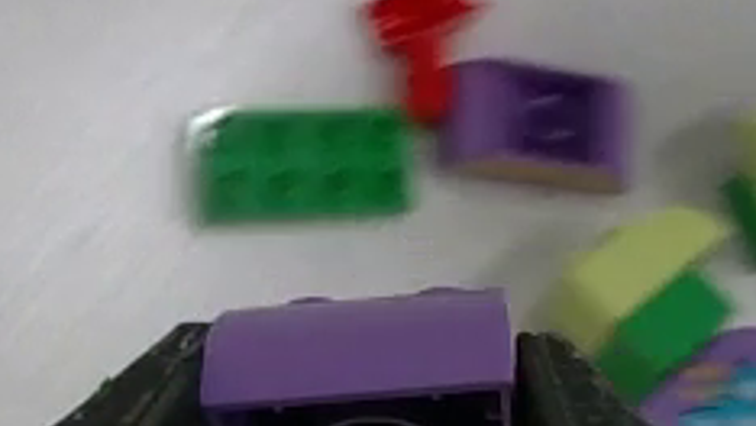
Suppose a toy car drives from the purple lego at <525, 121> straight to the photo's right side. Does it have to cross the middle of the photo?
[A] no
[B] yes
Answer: A
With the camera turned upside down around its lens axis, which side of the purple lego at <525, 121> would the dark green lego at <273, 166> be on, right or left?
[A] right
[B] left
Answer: A
